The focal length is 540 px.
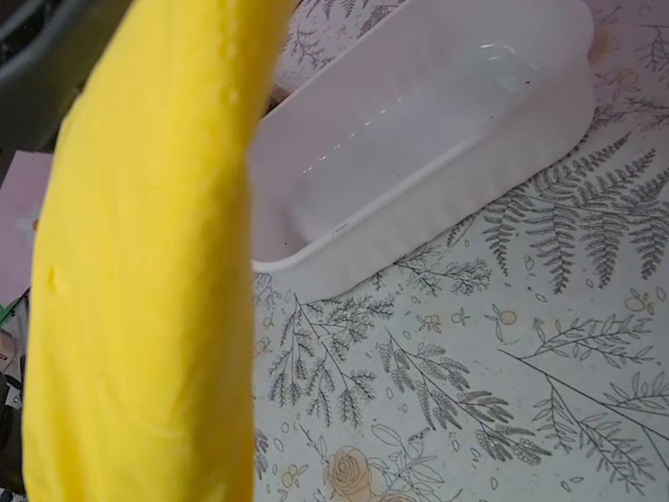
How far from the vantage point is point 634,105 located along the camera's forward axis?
375 millimetres

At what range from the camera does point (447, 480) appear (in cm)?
30.6

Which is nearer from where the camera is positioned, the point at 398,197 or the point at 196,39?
the point at 196,39

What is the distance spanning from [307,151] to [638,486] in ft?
1.01

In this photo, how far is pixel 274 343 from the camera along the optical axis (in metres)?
0.41

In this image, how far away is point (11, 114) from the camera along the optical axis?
0.294 feet

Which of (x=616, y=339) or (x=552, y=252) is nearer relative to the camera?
(x=616, y=339)

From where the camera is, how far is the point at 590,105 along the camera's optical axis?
1.204ft

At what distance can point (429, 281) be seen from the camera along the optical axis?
0.38 meters

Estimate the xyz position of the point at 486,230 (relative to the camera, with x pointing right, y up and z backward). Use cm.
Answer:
(8.8, 1.2, -37.7)

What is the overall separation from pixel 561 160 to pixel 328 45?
1.009ft

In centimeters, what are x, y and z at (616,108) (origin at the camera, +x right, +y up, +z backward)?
(15.9, 8.0, -38.1)

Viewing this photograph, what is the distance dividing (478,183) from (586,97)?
70 mm

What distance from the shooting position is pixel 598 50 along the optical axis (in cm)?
41.2

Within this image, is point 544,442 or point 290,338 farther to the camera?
point 290,338

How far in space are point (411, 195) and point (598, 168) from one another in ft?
0.35

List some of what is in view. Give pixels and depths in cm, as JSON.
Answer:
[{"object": "white tray", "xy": [466, 178], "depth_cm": 35.4}]

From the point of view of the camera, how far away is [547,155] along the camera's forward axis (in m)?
0.37
